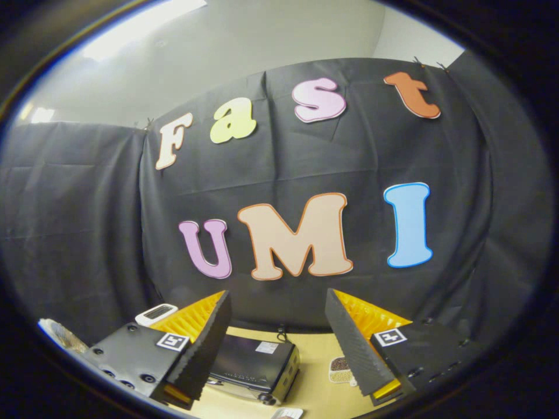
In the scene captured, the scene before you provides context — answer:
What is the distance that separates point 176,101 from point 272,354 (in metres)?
1.50

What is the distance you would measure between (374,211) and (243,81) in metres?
0.87

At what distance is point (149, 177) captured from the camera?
0.92 meters

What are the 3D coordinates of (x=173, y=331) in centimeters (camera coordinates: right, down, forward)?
(-5.8, 7.5, 7.0)

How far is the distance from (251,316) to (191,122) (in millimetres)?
1116

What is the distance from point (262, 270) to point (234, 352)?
1.193ft

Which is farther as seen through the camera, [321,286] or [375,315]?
[321,286]

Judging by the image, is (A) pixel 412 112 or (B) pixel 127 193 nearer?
(A) pixel 412 112

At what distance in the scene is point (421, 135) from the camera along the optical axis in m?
0.48

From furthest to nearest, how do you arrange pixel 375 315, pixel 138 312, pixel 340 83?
pixel 138 312
pixel 340 83
pixel 375 315

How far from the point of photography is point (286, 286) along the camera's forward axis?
65.3cm

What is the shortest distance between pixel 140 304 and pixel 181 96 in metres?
1.48

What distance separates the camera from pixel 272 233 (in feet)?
2.12

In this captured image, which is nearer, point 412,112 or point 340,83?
point 412,112

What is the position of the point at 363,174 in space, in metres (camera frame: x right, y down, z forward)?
(0.269, -0.130, 0.563)

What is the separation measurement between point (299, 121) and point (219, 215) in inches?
20.21

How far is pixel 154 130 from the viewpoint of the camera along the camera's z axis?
0.94 meters

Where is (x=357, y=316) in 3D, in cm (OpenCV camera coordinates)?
(4.7, 7.4, 9.1)

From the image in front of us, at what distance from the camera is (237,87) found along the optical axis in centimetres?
71.8

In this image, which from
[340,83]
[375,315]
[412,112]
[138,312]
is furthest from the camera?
[138,312]

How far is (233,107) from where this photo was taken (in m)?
0.72

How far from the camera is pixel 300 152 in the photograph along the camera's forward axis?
62.8cm

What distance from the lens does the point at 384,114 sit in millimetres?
526
